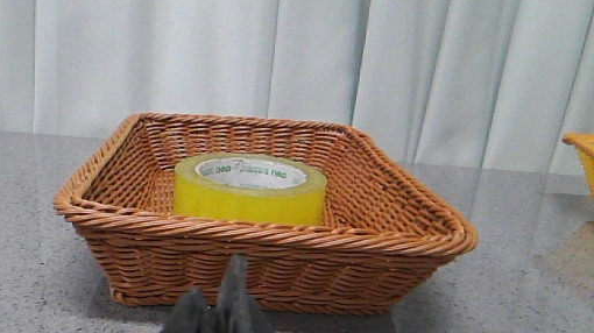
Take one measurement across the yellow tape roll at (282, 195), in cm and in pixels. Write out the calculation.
True size ≈ 10.3 cm
Opposite edges: (175, 181), (323, 193)
Size in the image = √((323 - 175)² + (193 - 181)²) = 148 px
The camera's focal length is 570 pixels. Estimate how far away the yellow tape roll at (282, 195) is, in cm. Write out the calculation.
Depth = focal length × true size / size in the image = 570 × 10.3 / 148 = 39.7 cm
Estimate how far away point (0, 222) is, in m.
0.467
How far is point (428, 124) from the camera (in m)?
0.781
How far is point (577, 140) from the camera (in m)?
0.611
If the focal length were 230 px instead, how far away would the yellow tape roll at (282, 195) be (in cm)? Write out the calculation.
Depth = focal length × true size / size in the image = 230 × 10.3 / 148 = 16.0 cm
